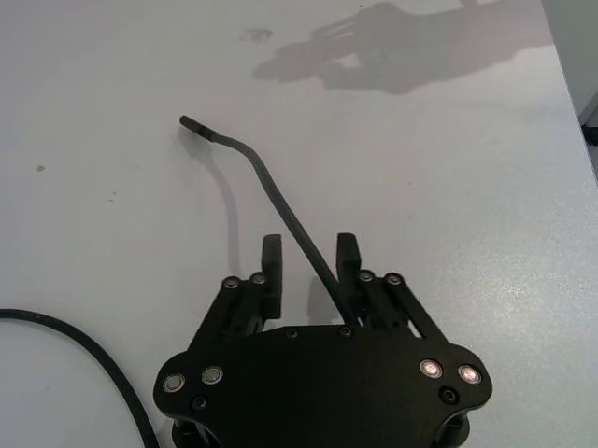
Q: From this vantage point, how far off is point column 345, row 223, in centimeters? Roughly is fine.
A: about 22 cm
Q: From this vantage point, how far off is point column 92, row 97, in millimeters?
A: about 300 mm
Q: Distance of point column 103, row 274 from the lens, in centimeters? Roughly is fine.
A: about 22 cm
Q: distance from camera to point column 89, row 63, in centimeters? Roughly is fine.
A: about 32 cm
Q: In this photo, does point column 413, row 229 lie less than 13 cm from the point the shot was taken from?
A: no
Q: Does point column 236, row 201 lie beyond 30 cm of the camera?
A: no
